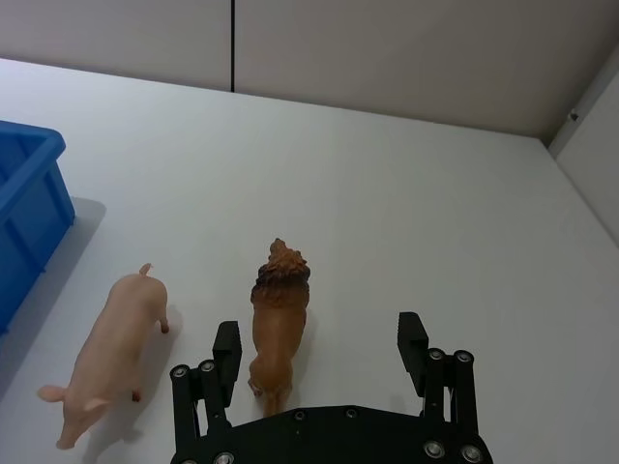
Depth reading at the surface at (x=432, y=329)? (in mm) 284 mm
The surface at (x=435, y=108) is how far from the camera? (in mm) 504 mm
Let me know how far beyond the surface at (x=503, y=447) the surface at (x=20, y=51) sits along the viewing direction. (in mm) 240 mm
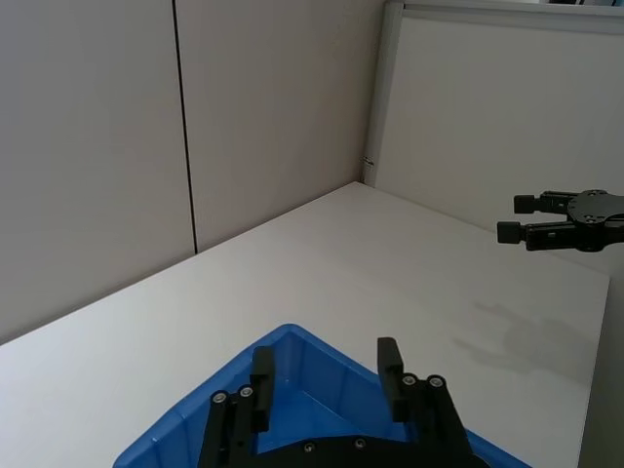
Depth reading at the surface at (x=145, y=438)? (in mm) 255 mm
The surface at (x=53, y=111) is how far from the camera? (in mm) 367 mm
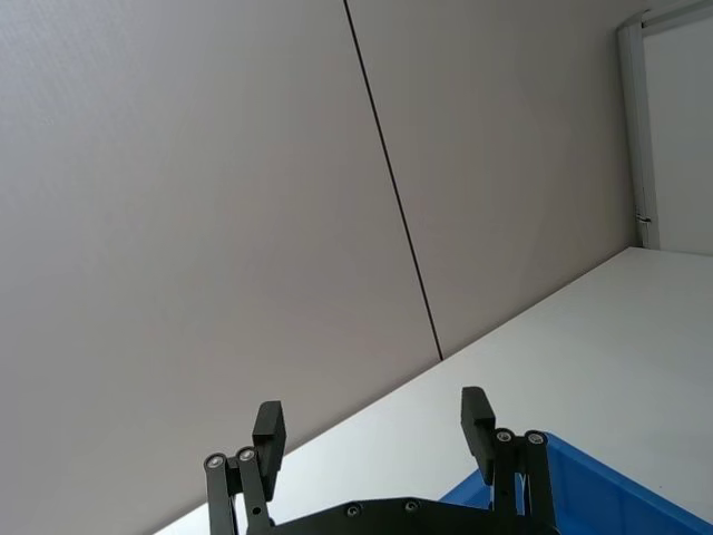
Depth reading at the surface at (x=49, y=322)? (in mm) 404 mm
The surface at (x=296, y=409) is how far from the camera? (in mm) 532 mm
